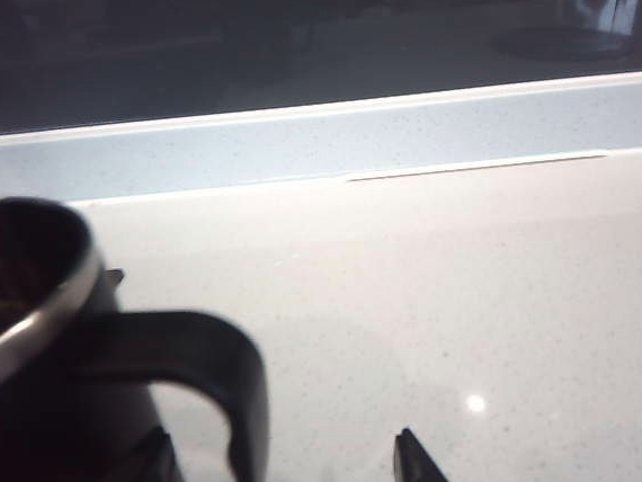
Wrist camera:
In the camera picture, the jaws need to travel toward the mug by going up.
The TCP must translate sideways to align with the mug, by 6.5 cm left.
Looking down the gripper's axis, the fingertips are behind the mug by 3.8 cm.
